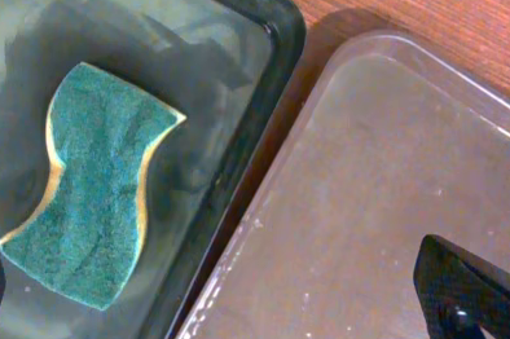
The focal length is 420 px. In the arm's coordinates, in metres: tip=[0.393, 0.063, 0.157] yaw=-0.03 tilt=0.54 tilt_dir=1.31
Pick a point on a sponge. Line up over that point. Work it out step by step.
Sponge: at (74, 246)
Spot straight below the gripper: (173, 185)
Gap right in the image ≈ -0.052 m
Gap up in the image ≈ -0.028 m
Image right, in the arm's axes = (cos(yaw), sin(yaw)) = (cos(-0.03), sin(-0.03)) = (1.000, -0.030)
Image up, in the arm's axes = (-sin(yaw), cos(yaw)) = (0.030, 1.000)
Move = gap right * image right + gap up * image up = -0.052 * (1.000, -0.030) + (-0.028) * (0.030, 1.000) = (-0.053, -0.026) m
Target = tip + move = (0.393, 0.063) + (-0.053, -0.026) = (0.340, 0.037) m
Length of the move = sqrt((-0.053)^2 + (-0.026)^2) = 0.059 m
Lined up before moving (within 0.02 m)? 0.059 >= 0.02, so no
